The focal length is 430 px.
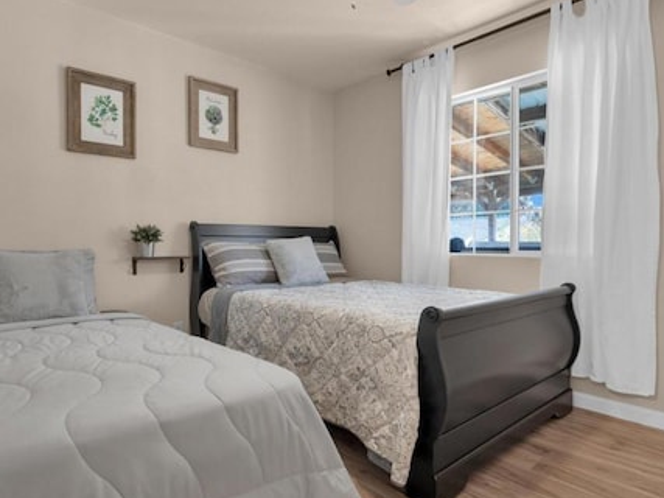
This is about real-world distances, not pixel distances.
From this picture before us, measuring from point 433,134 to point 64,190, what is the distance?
2.62 metres

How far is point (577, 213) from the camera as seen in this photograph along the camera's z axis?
266 centimetres

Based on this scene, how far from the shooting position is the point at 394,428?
1711mm

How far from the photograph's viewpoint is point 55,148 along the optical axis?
8.72ft

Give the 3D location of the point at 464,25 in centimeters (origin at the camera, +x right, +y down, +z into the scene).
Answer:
(93, -157, 308)

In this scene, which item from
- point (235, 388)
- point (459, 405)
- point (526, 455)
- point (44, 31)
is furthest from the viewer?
point (44, 31)

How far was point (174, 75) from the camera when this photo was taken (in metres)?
3.19

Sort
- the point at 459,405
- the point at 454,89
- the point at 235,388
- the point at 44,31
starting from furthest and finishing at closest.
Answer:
the point at 454,89, the point at 44,31, the point at 459,405, the point at 235,388

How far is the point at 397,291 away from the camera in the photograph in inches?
112

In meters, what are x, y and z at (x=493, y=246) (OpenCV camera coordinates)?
(1.20, -0.02, 3.22)

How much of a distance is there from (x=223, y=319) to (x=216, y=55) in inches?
82.6

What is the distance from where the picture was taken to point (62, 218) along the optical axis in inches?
106

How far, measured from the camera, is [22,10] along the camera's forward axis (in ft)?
8.32

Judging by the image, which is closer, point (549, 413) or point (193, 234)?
point (549, 413)

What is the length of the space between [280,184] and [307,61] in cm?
105

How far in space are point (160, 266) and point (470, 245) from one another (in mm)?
2330

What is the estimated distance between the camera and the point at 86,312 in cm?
237

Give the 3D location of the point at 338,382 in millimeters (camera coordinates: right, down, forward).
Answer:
(28, 617, 1997)

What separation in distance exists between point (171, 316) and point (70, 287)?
905 mm

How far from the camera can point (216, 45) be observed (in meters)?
3.33

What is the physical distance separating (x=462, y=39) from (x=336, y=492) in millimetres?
3143

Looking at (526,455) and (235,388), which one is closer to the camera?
(235,388)

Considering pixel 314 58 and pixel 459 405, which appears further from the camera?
pixel 314 58
